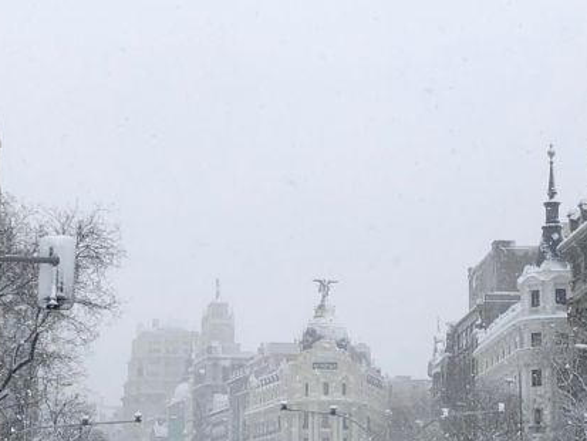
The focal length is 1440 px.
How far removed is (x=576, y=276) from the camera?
79361 millimetres

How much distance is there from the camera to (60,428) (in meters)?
75.3

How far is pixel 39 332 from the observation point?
40196 mm

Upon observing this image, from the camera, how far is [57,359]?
50981 mm

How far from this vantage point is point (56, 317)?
4231cm

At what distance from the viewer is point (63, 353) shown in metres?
50.5

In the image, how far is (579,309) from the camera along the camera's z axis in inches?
3064
